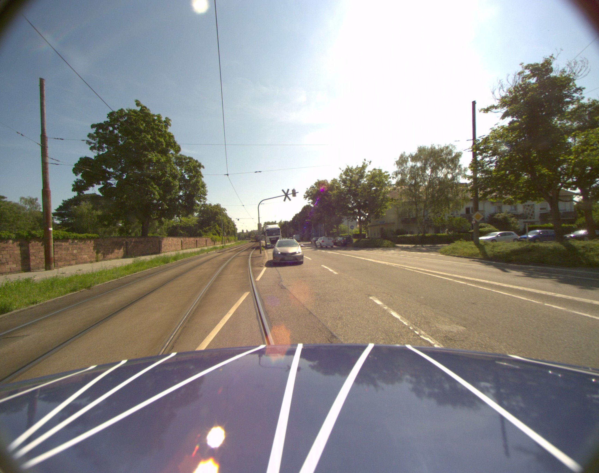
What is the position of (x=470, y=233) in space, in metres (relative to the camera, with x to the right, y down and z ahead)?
(22.25, -0.71, 27.60)

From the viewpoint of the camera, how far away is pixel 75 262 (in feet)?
46.6

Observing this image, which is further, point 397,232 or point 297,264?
point 397,232

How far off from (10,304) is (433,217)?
1334 inches

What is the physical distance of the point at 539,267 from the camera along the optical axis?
9.15m

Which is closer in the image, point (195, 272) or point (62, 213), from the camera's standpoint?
point (195, 272)

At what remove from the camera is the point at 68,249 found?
1376cm

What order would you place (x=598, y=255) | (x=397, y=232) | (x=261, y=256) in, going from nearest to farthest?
(x=598, y=255)
(x=261, y=256)
(x=397, y=232)

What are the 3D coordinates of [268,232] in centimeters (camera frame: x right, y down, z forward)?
(-517, -105, 3354)

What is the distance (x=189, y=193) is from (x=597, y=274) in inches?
1199

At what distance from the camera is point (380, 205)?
92.1 ft

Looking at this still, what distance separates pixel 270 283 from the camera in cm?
775

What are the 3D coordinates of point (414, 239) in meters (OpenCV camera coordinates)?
(15.17, 0.03, 27.97)

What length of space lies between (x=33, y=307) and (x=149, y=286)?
2.84 meters

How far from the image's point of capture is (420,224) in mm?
34314

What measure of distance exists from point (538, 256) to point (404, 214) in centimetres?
1935

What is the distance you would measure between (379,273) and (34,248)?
17.7 metres

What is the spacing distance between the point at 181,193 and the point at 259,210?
45.4ft

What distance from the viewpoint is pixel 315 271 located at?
10119 millimetres

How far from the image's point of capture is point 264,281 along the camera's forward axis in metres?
8.10

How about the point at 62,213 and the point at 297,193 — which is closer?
the point at 297,193

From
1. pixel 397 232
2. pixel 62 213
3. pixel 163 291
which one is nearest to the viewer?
pixel 163 291

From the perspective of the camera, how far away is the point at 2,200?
199 ft
